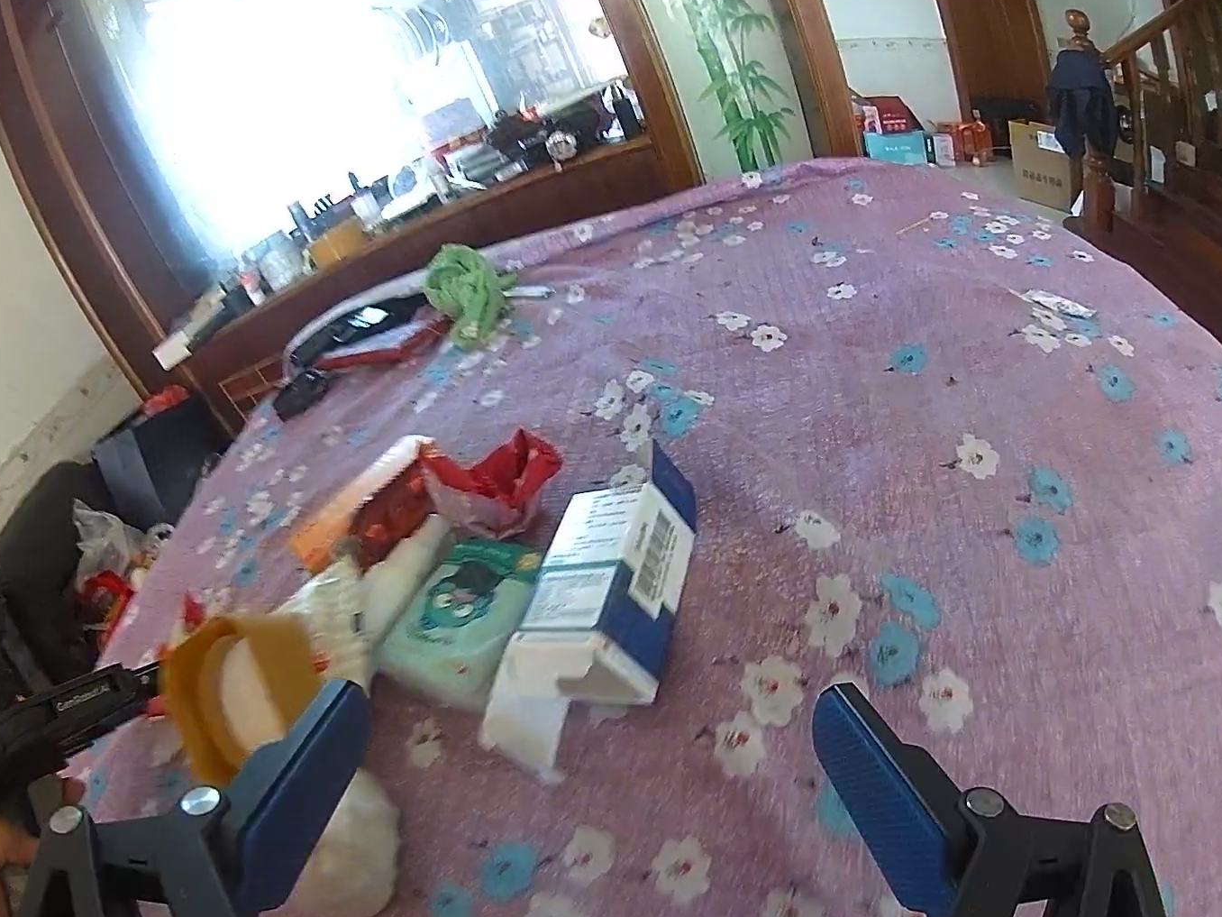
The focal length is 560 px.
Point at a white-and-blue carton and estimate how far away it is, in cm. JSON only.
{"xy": [595, 633], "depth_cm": 16.9}
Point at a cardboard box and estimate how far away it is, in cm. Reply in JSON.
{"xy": [905, 149], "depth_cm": 264.4}
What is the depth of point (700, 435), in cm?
25.6
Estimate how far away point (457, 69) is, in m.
0.69
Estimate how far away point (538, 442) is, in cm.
26.2
